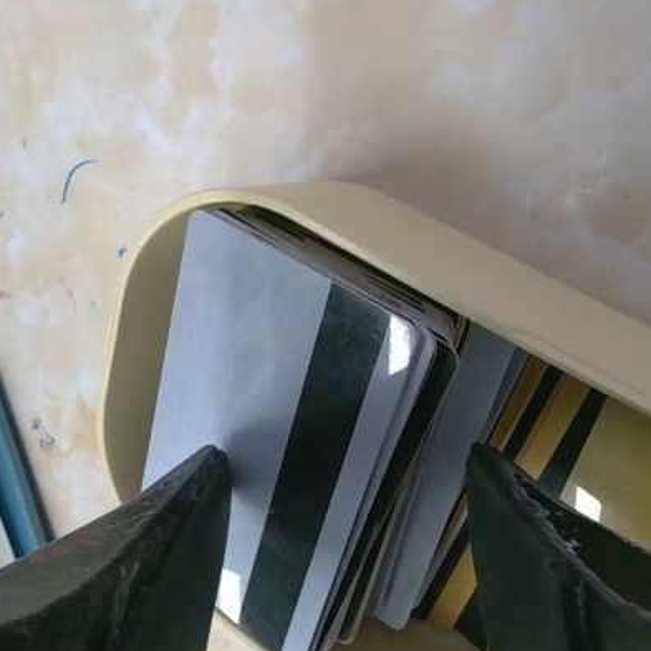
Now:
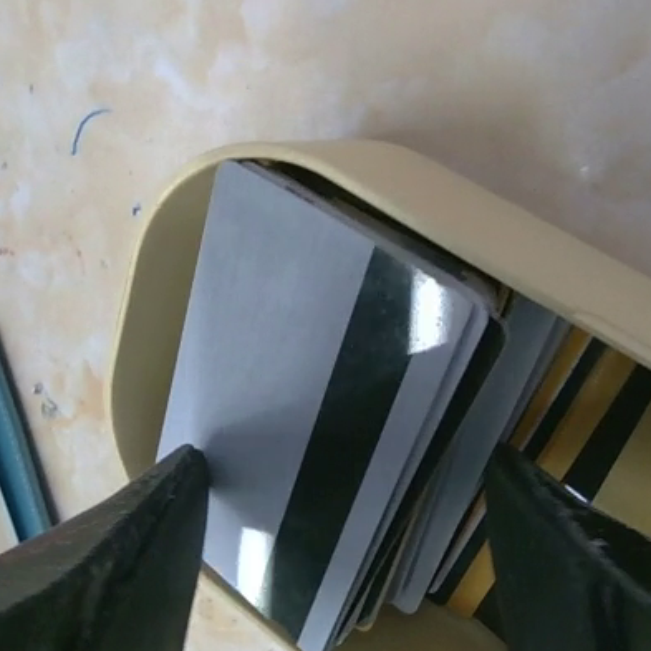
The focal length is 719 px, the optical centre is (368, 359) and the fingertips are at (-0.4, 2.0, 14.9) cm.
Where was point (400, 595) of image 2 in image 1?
[381, 608]
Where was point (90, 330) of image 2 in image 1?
[82, 366]
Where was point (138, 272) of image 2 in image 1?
[124, 310]
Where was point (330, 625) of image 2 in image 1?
[309, 636]
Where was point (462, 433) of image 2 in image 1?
[426, 449]
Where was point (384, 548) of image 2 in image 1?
[356, 562]
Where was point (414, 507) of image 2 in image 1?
[385, 521]
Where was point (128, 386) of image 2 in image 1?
[117, 418]
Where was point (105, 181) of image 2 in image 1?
[93, 225]
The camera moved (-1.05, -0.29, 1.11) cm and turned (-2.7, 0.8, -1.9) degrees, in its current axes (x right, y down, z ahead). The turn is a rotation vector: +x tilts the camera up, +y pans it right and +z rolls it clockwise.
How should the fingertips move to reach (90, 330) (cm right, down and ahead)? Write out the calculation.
Match in image 1: (82, 366)
Lens distortion: small
Without the rotation = (82, 366) rotated by (2.7, -0.8, 1.9) degrees = (71, 322)
Disparity in x = 71 − 90 = -19 px
Pixels from centre = 71 − 368 = -297 px
Depth = (focal length × move right − pixels from centre × move ahead) / disparity = (719 × (-1.05) − (-297) × 1.11) / (-19) = (-754.95 − (-329.67)) / (-19) = -425.28 / (-19) = 22.4 cm
Right of the camera = (x − centre x) × depth / focal length = (90 − 368) × 22.4 / 719 = -8.7 cm
Down from the camera = (y − centre y) × depth / focal length = (330 − 359) × 22.4 / 719 = -0.9 cm
Offset = (right, down, depth) − fingertips = (-8.7, -0.9, 22.4) − (-0.4, 2.0, 14.9) = (-8.3, -2.9, 7.5) cm
Is that point where the fingertips would close? no
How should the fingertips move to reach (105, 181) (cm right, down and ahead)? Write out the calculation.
Match in image 1: (93, 225)
Lens distortion: small
Without the rotation = (93, 225) rotated by (2.7, -0.8, 1.9) degrees = (84, 179)
Disparity in x = 84 − 105 = -21 px
Pixels from centre = 84 − 368 = -284 px
Depth = (focal length × move right − pixels from centre × move ahead) / disparity = (719 × (-1.05) − (-284) × 1.11) / (-21) = (-754.95 − (-315.24)) / (-21) = -439.71 / (-21) = 20.9 cm
Right of the camera = (x − centre x) × depth / focal length = (105 − 368) × 20.9 / 719 = -7.6 cm
Down from the camera = (y − centre y) × depth / focal length = (181 − 359) × 20.9 / 719 = -5.2 cm
Offset = (right, down, depth) − fingertips = (-7.6, -5.2, 20.9) − (-0.4, 2.0, 14.9) = (-7.2, -7.2, 6.0) cm
Is that point where the fingertips would close? no
